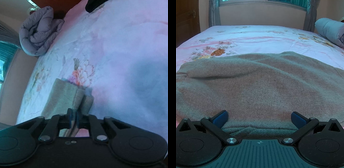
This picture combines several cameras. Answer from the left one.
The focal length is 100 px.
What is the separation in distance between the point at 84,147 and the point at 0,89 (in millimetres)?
2003

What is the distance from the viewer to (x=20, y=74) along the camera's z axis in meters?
1.485

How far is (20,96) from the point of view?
59.93 inches

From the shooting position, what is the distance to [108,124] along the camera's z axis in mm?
77

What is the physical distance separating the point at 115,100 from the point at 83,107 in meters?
0.048

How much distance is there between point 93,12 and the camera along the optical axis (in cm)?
31.4

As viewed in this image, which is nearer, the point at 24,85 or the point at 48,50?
the point at 48,50

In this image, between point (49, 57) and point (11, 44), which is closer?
point (49, 57)

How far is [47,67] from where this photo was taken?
1.640 ft

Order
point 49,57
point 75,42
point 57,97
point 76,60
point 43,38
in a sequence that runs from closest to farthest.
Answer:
point 57,97, point 76,60, point 75,42, point 49,57, point 43,38

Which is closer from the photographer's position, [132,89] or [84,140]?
[84,140]

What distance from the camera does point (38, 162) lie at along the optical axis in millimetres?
33

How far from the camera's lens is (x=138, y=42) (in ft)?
0.392

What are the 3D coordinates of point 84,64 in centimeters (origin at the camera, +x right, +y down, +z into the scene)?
(0.0, -4.2, 21.3)

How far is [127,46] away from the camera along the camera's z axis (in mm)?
136

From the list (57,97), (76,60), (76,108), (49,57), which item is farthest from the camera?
(49,57)

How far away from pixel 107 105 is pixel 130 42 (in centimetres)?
10.6

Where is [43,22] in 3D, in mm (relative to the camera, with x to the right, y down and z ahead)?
(-337, -539, 659)

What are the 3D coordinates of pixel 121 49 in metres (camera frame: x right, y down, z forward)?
(0.063, -0.056, 0.143)

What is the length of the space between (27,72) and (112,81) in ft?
5.850

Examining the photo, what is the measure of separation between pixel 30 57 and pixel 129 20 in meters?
1.796

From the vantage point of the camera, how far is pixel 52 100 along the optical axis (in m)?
0.203

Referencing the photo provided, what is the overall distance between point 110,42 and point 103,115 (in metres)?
0.134
